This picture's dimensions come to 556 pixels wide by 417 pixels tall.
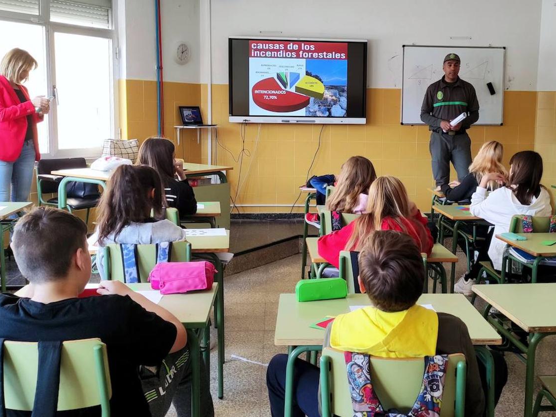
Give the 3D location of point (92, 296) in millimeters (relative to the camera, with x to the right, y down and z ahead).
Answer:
(-517, 244, 1706)

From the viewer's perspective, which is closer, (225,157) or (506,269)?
(506,269)

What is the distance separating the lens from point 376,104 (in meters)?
7.36

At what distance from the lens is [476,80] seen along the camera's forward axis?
24.0 feet

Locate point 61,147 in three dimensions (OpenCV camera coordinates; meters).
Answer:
(-2.27, -0.64, 6.45)

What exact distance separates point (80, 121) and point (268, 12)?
2.48 metres

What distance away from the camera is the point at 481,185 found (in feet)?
15.3

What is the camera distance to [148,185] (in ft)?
9.45

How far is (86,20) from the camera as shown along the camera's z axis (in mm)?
6520

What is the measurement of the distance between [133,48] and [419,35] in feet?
10.8

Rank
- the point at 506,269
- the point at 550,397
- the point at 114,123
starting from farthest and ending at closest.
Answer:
the point at 114,123
the point at 506,269
the point at 550,397

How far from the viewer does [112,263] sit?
269 cm

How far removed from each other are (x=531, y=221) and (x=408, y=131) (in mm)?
3950

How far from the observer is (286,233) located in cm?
651

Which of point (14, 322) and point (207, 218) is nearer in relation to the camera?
point (14, 322)

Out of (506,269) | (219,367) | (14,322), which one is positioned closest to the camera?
(14,322)

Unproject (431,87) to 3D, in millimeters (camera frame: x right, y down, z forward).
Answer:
(1661, -1312, 6703)

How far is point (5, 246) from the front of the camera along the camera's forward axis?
5278 mm

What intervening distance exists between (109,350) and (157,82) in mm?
5682

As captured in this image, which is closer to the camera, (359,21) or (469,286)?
(469,286)

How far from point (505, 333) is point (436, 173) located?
13.8 ft

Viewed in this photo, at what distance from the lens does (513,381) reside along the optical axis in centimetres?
319

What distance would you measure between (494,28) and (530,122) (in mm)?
1215
